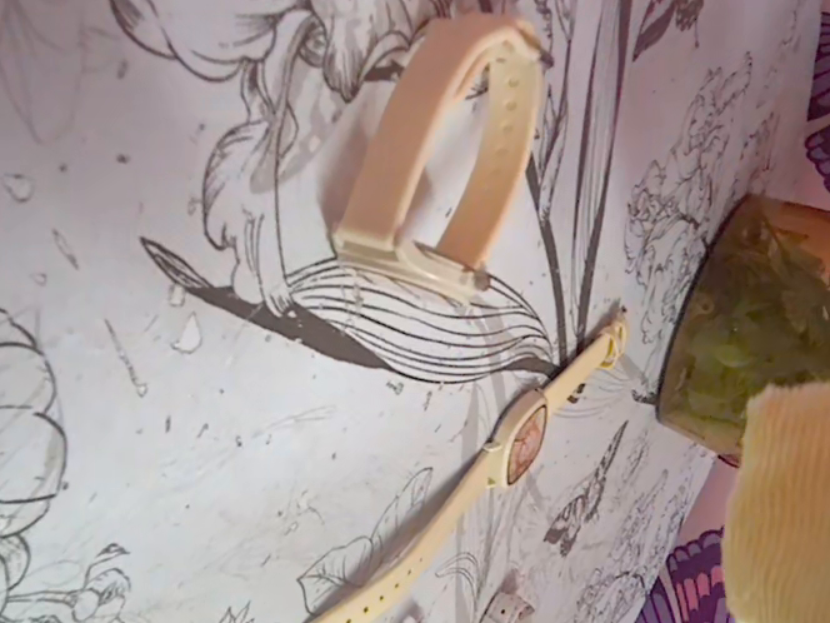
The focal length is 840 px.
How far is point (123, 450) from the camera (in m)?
0.163
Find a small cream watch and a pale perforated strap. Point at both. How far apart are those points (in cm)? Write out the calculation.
Small cream watch: pixel (509, 452), depth ≈ 31.3 cm
Pale perforated strap: pixel (475, 45), depth ≈ 17.8 cm
Offset across the image ≈ 9.6 cm
Depth offset = 31.3 - 17.8 = 13.5 cm
Total distance = sqrt(offset across the image^2 + depth offset^2) = sqrt(9.6^2 + 13.5^2) = 16.6 cm
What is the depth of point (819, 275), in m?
0.458
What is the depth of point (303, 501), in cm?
22.3
